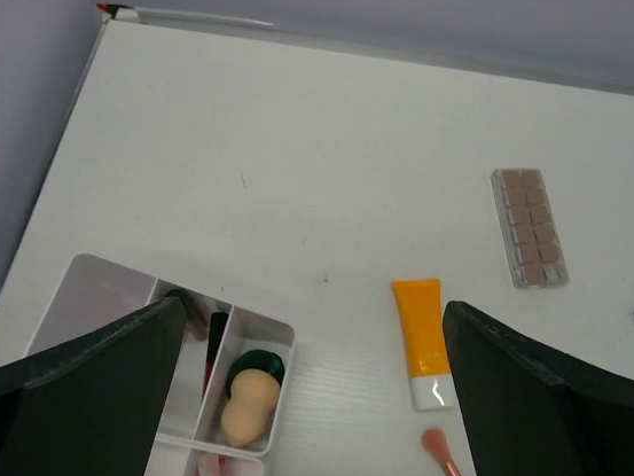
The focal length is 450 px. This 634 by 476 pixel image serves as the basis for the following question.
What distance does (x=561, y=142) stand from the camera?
1.615ft

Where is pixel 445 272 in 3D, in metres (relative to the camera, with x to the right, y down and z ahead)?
(0.123, 0.033, 0.426)

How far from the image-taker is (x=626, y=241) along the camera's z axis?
1.472 ft

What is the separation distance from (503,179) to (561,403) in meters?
0.421

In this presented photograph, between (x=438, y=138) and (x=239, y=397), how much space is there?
336mm

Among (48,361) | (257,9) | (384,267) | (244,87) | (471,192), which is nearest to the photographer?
(48,361)

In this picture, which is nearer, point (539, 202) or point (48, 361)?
point (48, 361)

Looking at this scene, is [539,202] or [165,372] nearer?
[165,372]

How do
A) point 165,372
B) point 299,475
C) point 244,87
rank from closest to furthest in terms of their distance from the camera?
point 165,372
point 299,475
point 244,87

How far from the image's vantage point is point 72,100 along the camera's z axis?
0.491 metres

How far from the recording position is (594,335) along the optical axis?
1.339 feet

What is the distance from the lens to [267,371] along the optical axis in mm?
333

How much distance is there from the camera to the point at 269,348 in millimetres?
378

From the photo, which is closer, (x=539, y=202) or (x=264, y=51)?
(x=539, y=202)

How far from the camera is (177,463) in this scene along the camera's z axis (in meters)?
0.347

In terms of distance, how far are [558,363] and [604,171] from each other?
48.5cm

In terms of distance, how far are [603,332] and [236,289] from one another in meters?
0.347

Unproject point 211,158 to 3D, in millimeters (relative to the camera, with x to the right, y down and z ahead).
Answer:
(-107, -80, 462)

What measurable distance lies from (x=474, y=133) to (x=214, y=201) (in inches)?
11.31

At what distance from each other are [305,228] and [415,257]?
0.110 meters

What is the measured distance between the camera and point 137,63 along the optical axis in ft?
1.655

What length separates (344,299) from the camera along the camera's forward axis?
41.1 centimetres

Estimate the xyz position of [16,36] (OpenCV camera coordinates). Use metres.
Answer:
(-0.286, -0.192, 0.440)
